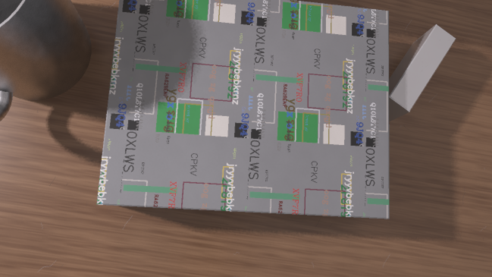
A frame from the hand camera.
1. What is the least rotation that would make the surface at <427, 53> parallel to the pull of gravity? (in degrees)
90°
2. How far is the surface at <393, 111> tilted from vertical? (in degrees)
0°
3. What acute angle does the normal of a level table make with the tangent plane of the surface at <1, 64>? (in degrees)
1°
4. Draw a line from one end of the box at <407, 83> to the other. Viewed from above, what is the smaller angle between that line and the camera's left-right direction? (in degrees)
55°
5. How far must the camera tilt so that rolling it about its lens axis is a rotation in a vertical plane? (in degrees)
78°
